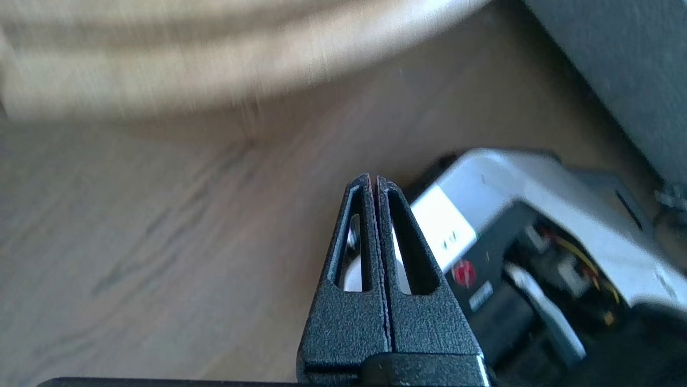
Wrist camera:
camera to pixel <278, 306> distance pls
70.7 cm.
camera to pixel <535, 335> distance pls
54.0 cm.
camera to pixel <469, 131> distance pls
76.1 cm.
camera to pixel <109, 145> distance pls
64.2 cm.
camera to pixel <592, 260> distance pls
51.2 cm.
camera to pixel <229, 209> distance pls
68.5 cm.
